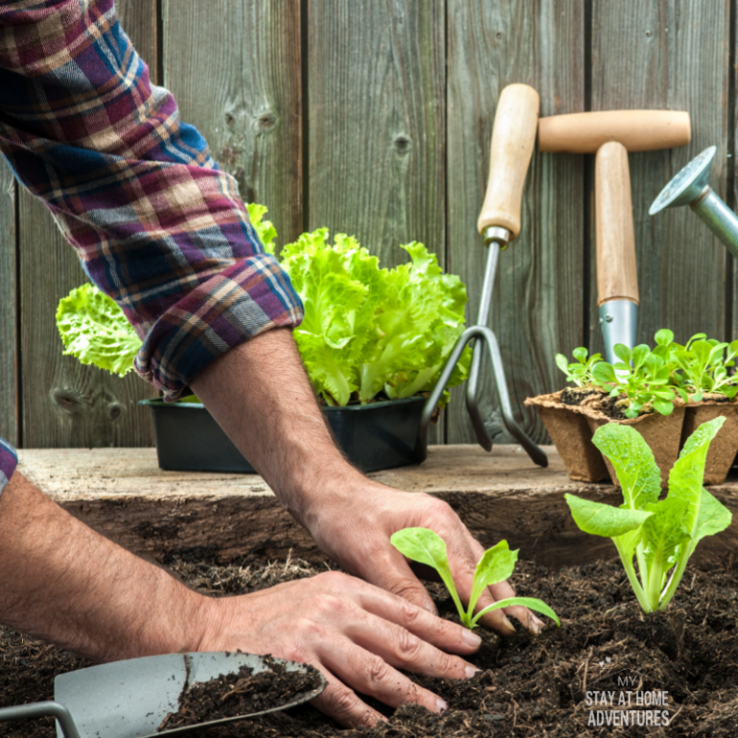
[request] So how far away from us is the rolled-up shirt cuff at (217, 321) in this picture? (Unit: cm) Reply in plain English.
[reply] Along the camera's viewing axis, the rolled-up shirt cuff at (217, 321) is 71.8 centimeters out.
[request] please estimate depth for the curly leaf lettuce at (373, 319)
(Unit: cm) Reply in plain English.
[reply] The depth of the curly leaf lettuce at (373, 319) is 91.5 centimeters.
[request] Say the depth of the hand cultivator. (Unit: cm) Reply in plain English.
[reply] The estimated depth of the hand cultivator from the camera is 97.1 centimeters.
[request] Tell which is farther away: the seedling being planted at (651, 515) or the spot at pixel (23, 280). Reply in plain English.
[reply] Of the two, the seedling being planted at (651, 515) and the spot at pixel (23, 280), the farther is the spot at pixel (23, 280).
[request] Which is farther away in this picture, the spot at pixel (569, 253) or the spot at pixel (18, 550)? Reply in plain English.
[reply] From the camera's viewpoint, the farther of the spot at pixel (569, 253) and the spot at pixel (18, 550) is the spot at pixel (569, 253).
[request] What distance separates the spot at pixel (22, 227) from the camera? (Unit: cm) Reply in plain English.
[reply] The distance from the camera to the spot at pixel (22, 227) is 107.2 centimeters.
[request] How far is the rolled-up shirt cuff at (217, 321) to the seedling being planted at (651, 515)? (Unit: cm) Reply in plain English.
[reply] The real-world distance between the rolled-up shirt cuff at (217, 321) and the seedling being planted at (651, 515) is approximately 31.5 centimeters.
